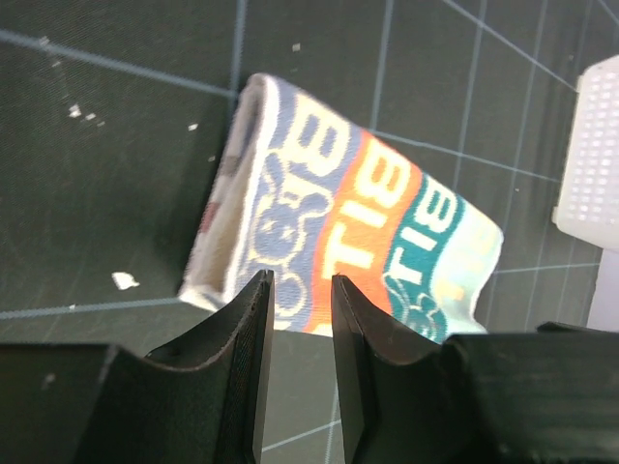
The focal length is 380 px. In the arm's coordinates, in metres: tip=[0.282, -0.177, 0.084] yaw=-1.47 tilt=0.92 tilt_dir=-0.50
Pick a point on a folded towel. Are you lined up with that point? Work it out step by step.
Folded towel: pixel (338, 222)
Where the gripper would land if lowered vertically: (247, 260)
Offset right in the image ≈ 0.066 m
Offset up in the image ≈ 0.012 m
Image right, in the arm's axes = (cos(yaw), sin(yaw)) = (cos(-1.47), sin(-1.47)) = (0.101, -0.995)
Image up, in the arm's axes = (-sin(yaw), cos(yaw)) = (0.995, 0.101)
Move = offset right · image right + offset up · image up = 0.066 · (0.101, -0.995) + 0.012 · (0.995, 0.101) = (0.019, -0.064) m
New position = tip + move = (0.282, -0.177) + (0.019, -0.064) = (0.301, -0.241) m
Length of the move = √(0.019² + (-0.064)²) = 0.067 m
Lined up (within 0.02 m)? 0.067 ≥ 0.02, so no
